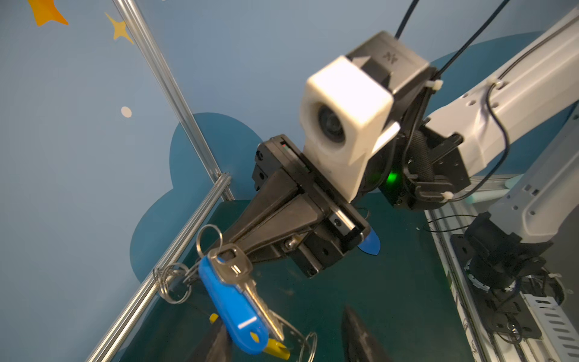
Range to pixel (171, 199) in centimetres? Format: JSON

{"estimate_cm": 62.1}

Measure how far pixel (90, 238) and pixel (134, 253) are from each other. Use centimetres. Format: JSON

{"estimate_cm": 10.4}

Between pixel (344, 125) and pixel (171, 199), how far is it in centimetres? Format: JSON

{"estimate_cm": 65.8}

